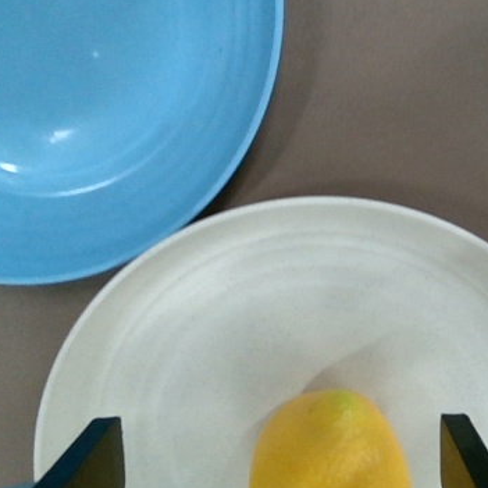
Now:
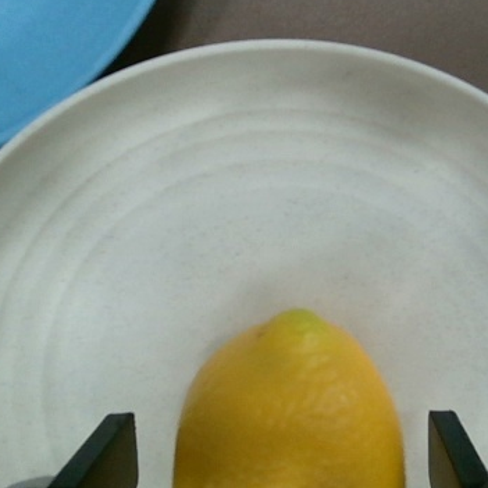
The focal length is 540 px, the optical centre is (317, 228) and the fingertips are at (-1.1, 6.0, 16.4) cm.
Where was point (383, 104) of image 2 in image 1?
[404, 234]
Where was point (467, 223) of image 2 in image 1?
[465, 316]
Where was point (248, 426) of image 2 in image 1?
[303, 480]
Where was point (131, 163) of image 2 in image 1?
[211, 266]
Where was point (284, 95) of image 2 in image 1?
[330, 223]
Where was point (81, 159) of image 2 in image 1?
[175, 265]
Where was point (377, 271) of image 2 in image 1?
[394, 349]
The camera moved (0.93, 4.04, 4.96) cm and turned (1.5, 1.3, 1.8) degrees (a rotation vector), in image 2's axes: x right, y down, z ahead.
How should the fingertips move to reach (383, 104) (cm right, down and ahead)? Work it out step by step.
Same point in image 1: (404, 234)
Lens distortion: small
Without the rotation = (404, 234) rotated by (-1.5, -1.3, -1.8) degrees = (392, 246)
Disparity in y = 246 − 104 = 142 px
Pixels from centre = 246 − 228 = 18 px
Depth = (focal length × move down − pixels from centre × move ahead) / disparity = (540 × 4.04 − 18 × 4.96) / 142 = (2181.6 − 89.28) / 142 = 2092.32 / 142 = 14.7 cm
Right of the camera = (x − centre x) × depth / focal length = (383 − 317) × 14.7 / 540 = 1.8 cm
Down from the camera = (y − centre y) × depth / focal length = (104 − 228) × 14.7 / 540 = -3.4 cm
Offset = (right, down, depth) − fingertips = (1.8, -3.4, 14.7) − (-1.1, 6.0, 16.4) = (2.9, -9.4, -1.7) cm
Between the fingers? no
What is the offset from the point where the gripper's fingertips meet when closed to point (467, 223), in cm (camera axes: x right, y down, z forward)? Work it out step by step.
Same point in image 1: (465, 316)
Lens distortion: small
Without the rotation = (465, 316) rotated by (-1.5, -1.3, -1.8) degrees = (455, 325)
Disparity in y = 325 − 223 = 102 px
Pixels from centre = 325 − 228 = 97 px
Depth = (focal length × move down − pixels from centre × move ahead) / disparity = (540 × 4.04 − 97 × 4.96) / 102 = (2181.6 − 481.12) / 102 = 1700.48 / 102 = 16.7 cm
Right of the camera = (x − centre x) × depth / focal length = (467 − 317) × 16.7 / 540 = 4.6 cm
Down from the camera = (y − centre y) × depth / focal length = (223 − 228) × 16.7 / 540 = -0.2 cm
Offset = (right, down, depth) − fingertips = (4.6, -0.2, 16.7) − (-1.1, 6.0, 16.4) = (5.7, -6.2, 0.3) cm
Between the fingers? no
